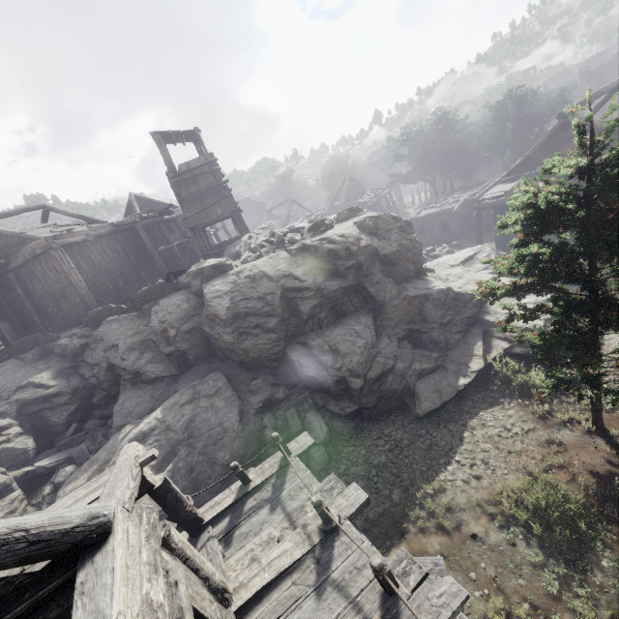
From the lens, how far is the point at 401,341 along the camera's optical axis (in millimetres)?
12906

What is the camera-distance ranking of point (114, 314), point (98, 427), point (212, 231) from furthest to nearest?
1. point (212, 231)
2. point (114, 314)
3. point (98, 427)

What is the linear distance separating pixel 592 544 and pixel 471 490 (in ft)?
7.79

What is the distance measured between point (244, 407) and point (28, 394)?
12.0 meters

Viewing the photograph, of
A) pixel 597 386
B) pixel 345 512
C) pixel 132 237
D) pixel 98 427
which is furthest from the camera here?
pixel 132 237

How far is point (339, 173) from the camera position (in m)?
52.6

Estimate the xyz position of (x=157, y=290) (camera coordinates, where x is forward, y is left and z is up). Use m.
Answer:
(17.20, 8.47, 1.05)

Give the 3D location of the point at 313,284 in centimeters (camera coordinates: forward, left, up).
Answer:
(1297, -18, 103)

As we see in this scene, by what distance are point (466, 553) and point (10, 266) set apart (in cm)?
2876

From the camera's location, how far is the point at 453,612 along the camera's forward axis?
4.18m

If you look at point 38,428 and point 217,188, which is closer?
point 38,428

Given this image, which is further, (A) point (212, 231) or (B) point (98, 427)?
(A) point (212, 231)

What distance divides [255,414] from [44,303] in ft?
62.2

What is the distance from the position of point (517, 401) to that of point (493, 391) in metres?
0.85

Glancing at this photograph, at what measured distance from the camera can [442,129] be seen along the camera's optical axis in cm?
4053

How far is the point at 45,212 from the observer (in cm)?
2403

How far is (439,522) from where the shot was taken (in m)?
7.71

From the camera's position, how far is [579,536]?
6.60 meters

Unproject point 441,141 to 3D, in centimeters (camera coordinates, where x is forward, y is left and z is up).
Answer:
(4109, -1753, 2228)

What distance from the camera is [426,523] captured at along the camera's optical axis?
7.81 metres

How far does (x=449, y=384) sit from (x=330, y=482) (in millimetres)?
6289

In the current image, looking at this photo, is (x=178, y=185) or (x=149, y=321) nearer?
(x=149, y=321)

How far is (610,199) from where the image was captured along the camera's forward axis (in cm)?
596
